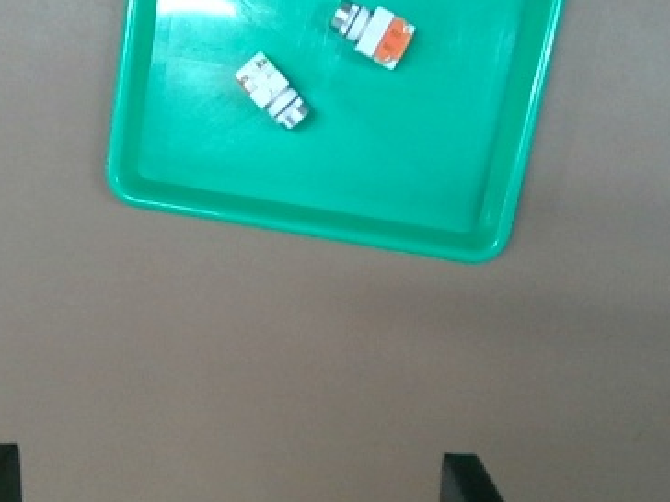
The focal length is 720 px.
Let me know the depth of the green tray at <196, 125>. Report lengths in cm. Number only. 59.4
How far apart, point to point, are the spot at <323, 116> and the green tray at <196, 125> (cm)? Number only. 10.7
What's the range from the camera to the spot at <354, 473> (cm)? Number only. 67.7
